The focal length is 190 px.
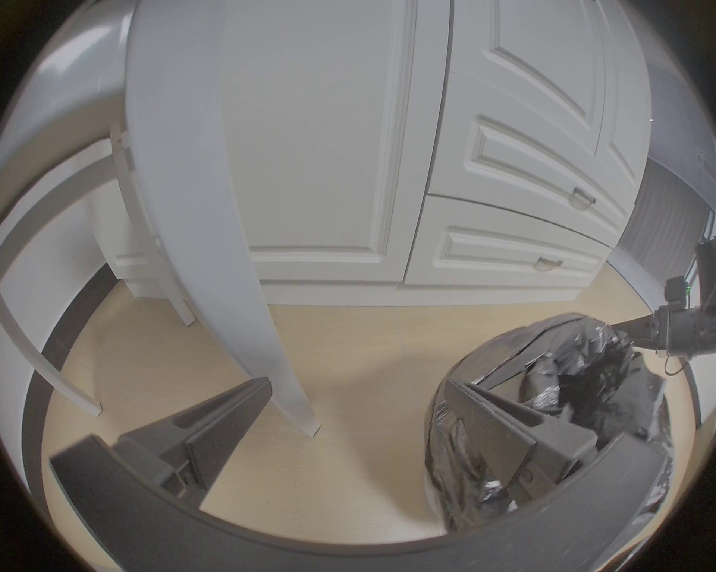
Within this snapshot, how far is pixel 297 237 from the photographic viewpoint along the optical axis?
1.026 feet

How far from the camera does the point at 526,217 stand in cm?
29.3

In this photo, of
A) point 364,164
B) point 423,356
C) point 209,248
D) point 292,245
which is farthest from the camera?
point 423,356

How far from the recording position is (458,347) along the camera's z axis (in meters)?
0.375

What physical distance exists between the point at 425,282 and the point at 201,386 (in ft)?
1.585

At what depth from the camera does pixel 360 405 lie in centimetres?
28.3

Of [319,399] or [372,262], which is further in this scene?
[372,262]

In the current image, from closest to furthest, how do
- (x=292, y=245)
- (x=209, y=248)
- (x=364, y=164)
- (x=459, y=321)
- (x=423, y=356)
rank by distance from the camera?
(x=209, y=248), (x=364, y=164), (x=292, y=245), (x=423, y=356), (x=459, y=321)

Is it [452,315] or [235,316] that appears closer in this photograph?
[235,316]

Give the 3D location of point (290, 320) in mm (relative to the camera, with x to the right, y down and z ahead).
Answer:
(-146, 74, 403)

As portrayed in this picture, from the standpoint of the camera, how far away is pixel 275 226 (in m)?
0.297

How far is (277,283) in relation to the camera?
0.383 metres

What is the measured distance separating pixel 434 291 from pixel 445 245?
123mm

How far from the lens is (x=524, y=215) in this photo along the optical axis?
0.291 meters

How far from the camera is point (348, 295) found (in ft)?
1.366

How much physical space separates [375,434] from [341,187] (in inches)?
14.66

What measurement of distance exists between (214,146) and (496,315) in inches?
23.31

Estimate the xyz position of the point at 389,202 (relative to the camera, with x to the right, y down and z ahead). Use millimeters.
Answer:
(49, -129, 281)

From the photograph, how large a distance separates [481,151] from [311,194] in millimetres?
268

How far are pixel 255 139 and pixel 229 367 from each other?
0.381 meters

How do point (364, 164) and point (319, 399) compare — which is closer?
point (364, 164)

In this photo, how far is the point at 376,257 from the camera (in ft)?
1.148

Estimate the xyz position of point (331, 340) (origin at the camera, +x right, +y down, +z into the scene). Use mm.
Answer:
(-52, 109, 374)
